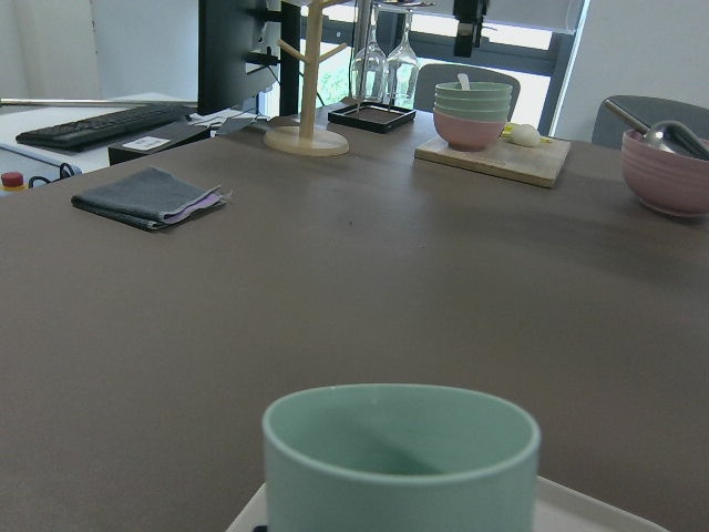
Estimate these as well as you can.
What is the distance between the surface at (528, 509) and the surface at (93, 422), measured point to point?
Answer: It's about 246mm.
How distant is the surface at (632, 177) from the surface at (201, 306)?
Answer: Around 680mm.
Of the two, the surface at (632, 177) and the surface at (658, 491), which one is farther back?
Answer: The surface at (632, 177) is the farther one.
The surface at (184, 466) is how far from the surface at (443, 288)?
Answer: 293mm or so.
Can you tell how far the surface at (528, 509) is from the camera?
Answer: Somewhere near 192mm.
